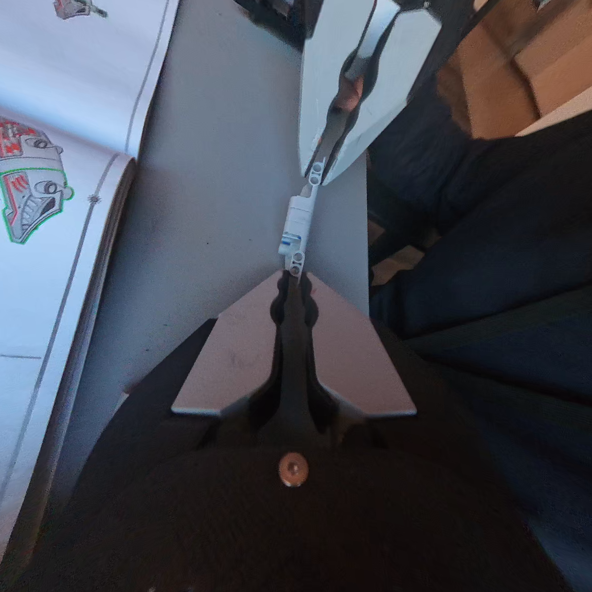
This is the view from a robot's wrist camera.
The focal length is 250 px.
The depth of the grey table at column 224, row 160 exceeds that of point column 108, row 118 by 0.04 m.
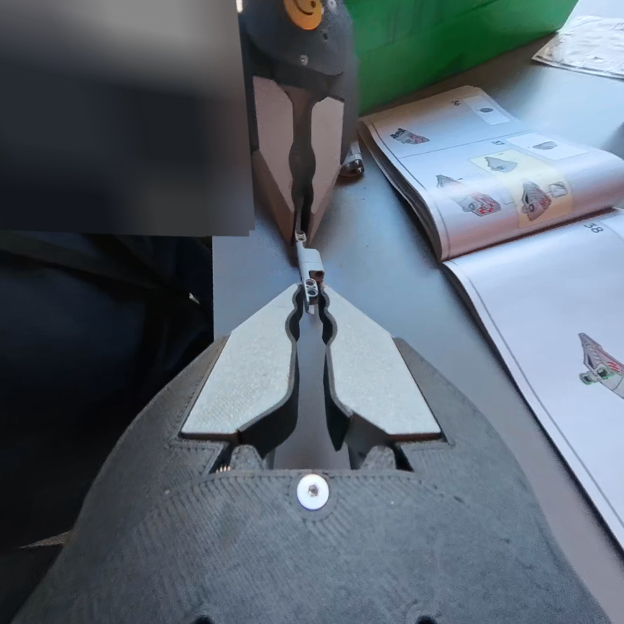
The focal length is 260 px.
The depth of the flat plastic bag at column 587, row 47 exceeds that of point column 363, row 332 by 0.17 m.
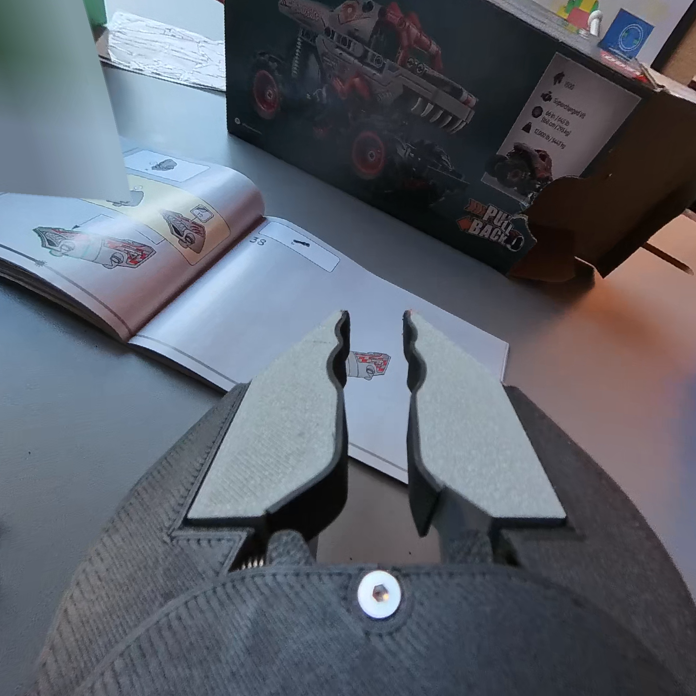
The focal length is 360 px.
The depth of point column 399, row 291 exceeds that of the open instruction booklet at column 238, row 291 by 0.04 m.
